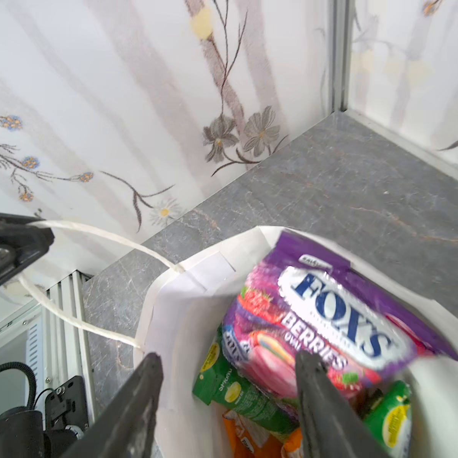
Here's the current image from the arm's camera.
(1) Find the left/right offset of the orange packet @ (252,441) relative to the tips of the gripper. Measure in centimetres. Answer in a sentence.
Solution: The side-to-side move that centers the gripper on the orange packet @ (252,441) is 3.0 centimetres right.
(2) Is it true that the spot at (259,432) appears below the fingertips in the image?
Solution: Yes.
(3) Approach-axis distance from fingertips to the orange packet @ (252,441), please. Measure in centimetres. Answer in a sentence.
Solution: The axial distance from the jaws to the orange packet @ (252,441) is 8.3 centimetres.
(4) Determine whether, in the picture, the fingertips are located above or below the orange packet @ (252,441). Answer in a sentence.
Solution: The fingertips appear above the orange packet @ (252,441) in the picture.
